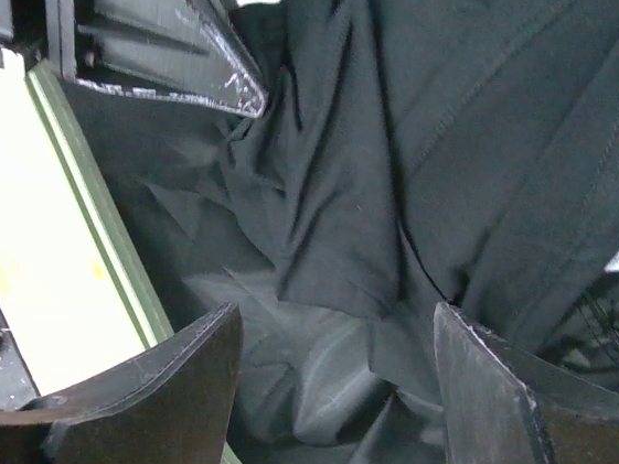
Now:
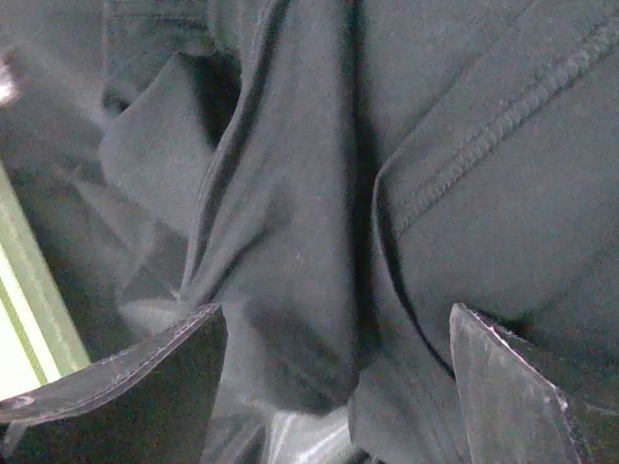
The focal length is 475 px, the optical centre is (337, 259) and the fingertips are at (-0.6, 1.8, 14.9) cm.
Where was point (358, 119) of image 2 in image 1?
[384, 106]
